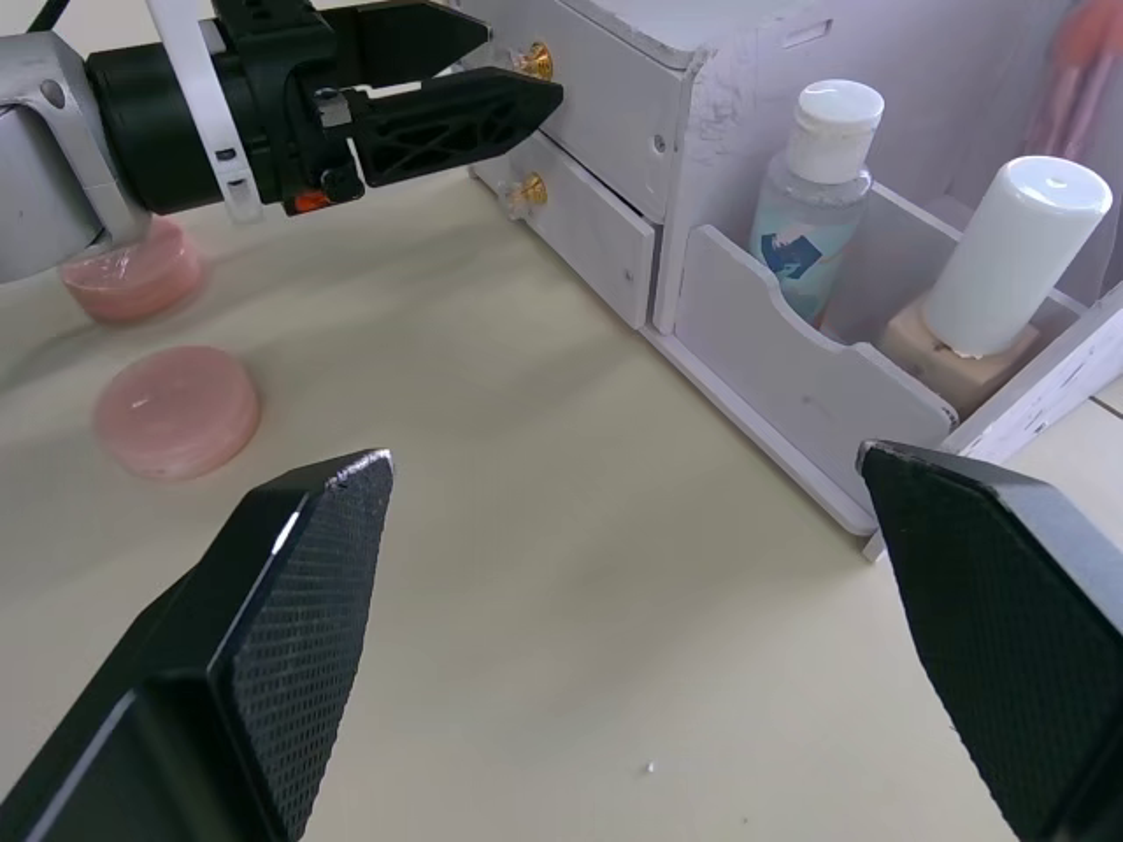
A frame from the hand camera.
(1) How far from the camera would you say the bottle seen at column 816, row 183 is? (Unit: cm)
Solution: 19.4
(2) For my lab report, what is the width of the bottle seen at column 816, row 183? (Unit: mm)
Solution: 30
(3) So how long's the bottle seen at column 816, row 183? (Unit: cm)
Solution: 6.2
